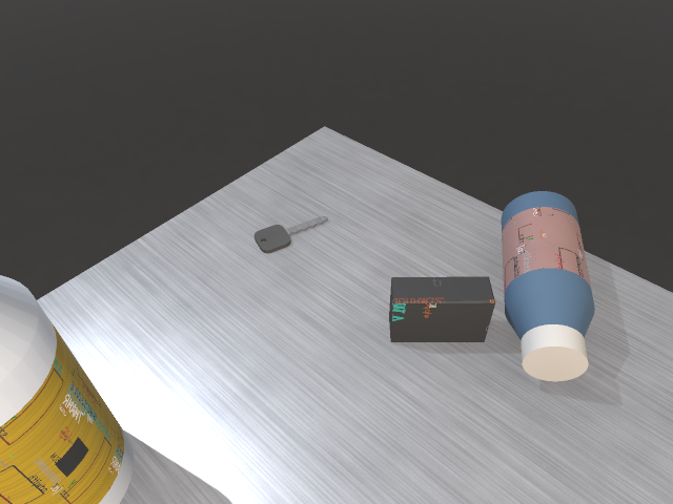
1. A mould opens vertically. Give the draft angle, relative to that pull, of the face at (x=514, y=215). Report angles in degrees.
37°
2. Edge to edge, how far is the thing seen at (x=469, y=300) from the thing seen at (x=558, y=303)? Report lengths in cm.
0.9 cm
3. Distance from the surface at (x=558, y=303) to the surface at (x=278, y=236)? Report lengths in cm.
18.1 cm
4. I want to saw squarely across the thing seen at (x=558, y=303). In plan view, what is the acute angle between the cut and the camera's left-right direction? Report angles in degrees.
12°
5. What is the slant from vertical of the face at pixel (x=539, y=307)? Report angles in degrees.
53°
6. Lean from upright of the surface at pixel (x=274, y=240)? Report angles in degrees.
89°
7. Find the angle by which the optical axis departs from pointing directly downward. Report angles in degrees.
45°
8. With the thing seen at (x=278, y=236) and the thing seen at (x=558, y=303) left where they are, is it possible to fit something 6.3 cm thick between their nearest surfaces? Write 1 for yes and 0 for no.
1
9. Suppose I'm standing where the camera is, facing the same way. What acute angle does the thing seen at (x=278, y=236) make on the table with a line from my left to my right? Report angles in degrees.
28°
